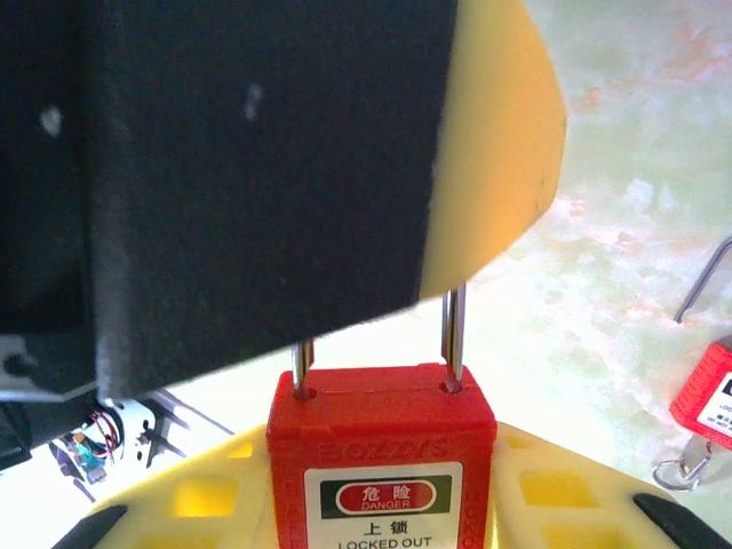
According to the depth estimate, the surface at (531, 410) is 0.28 m from the camera.
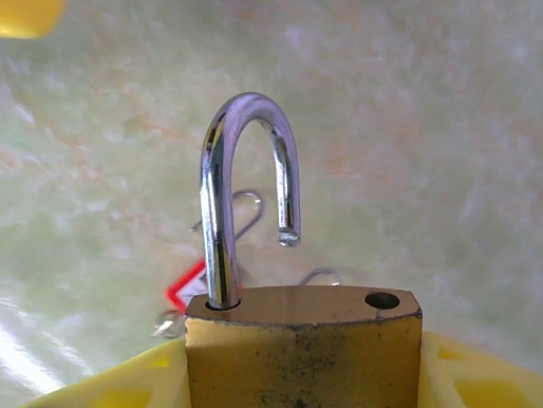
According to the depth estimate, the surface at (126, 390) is 0.07 m from the camera.
